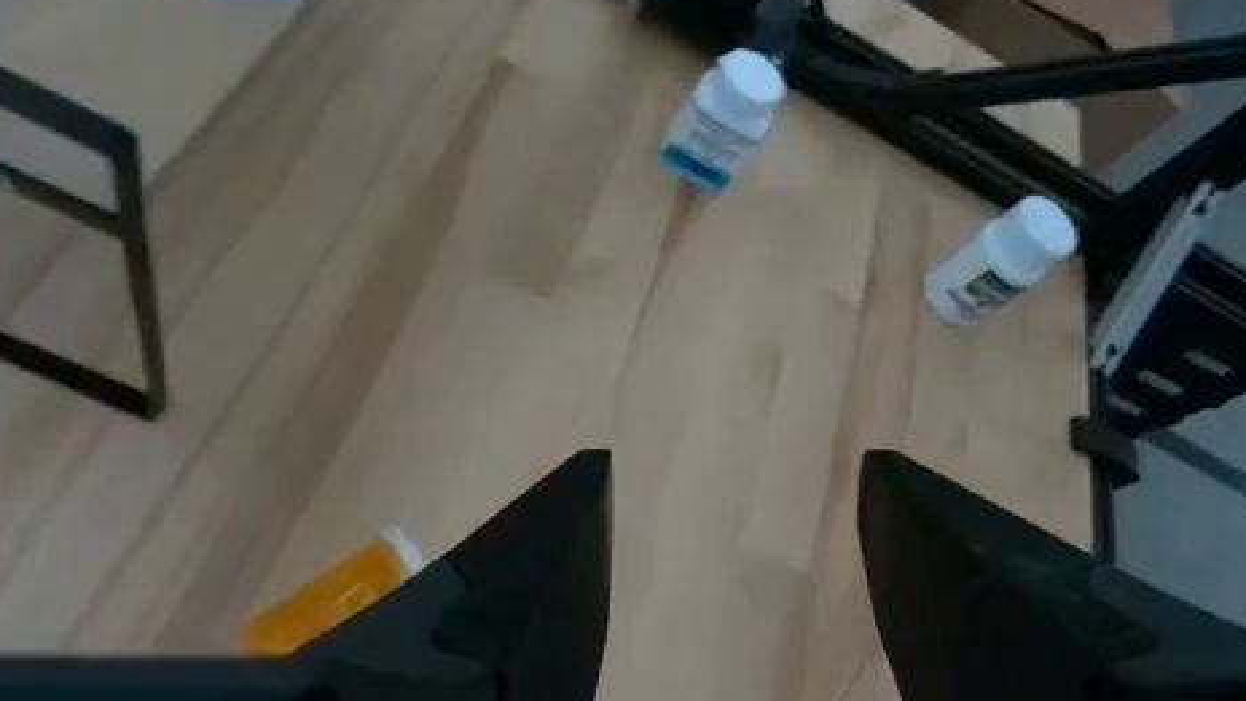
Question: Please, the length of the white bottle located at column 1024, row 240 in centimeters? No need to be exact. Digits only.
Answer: 10

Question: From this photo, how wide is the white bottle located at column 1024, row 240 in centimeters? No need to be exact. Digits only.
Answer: 5

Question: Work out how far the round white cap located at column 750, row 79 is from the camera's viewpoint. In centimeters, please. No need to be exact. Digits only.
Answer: 50

